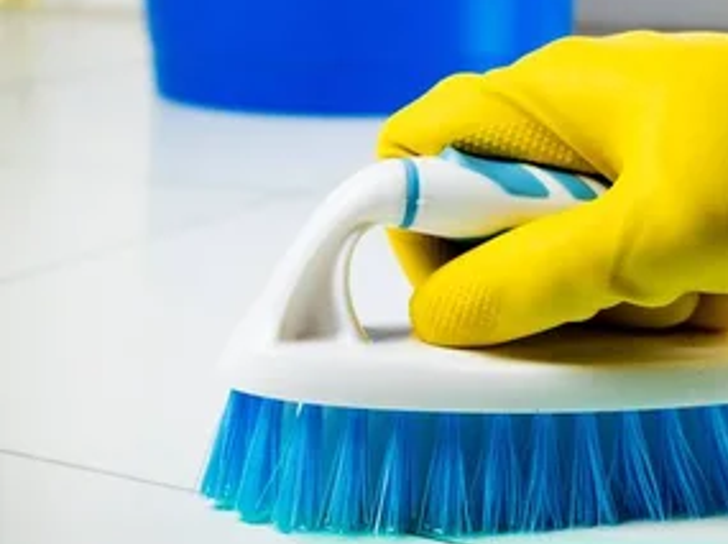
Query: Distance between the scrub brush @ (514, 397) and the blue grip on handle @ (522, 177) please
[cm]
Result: The scrub brush @ (514, 397) and the blue grip on handle @ (522, 177) sit about 6 cm from each other.
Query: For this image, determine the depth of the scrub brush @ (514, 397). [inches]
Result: The estimated depth of the scrub brush @ (514, 397) from the camera is 31 in.
